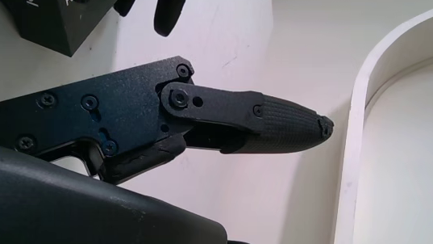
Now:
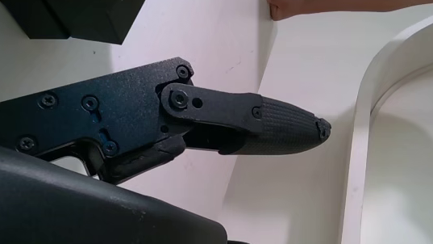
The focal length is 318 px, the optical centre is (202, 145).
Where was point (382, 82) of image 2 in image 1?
[378, 77]
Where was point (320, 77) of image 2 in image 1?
[316, 71]
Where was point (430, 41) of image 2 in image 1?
[425, 37]
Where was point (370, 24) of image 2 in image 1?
[367, 18]
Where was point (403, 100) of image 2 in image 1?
[398, 95]
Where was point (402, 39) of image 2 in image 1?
[399, 33]
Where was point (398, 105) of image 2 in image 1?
[393, 100]
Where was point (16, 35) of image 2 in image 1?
[12, 32]
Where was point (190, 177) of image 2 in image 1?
[186, 172]
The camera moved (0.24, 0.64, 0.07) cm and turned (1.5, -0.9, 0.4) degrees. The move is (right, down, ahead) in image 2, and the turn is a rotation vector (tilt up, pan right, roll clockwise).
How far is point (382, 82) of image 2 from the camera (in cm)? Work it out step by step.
Same point in image 1: (378, 77)
Lens distortion: small
Without the rotation = (378, 77) rotated by (-1.5, 0.9, -0.4) degrees = (383, 84)
Shift in y = 84 - 82 = 2 px, too small to triangulate
Estimated depth ≈ 101.0 cm
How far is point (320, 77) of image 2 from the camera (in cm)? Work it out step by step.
Same point in image 1: (316, 71)
Lens distortion: small
Without the rotation = (316, 71) rotated by (-1.5, 0.9, -0.4) degrees = (321, 79)
Shift in y = 79 - 77 = 2 px, too small to triangulate
Estimated depth ≈ 122.9 cm
